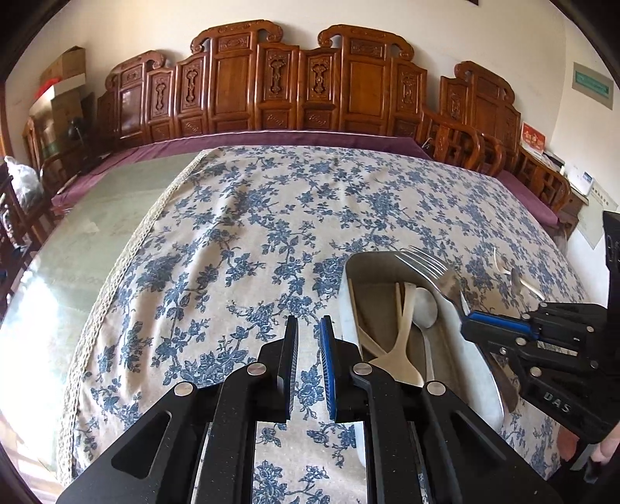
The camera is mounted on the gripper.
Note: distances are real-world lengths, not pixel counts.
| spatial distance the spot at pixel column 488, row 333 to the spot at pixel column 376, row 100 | 1.290 m |
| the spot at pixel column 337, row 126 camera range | 1.097 m |
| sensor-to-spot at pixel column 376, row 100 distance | 1.009 m |
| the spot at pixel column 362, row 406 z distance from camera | 0.065 m |
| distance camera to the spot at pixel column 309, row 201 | 0.399 m |
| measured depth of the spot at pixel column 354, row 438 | 0.161 m |
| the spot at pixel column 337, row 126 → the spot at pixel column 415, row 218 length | 0.958 m |
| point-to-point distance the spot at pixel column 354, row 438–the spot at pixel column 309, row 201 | 0.351 m |
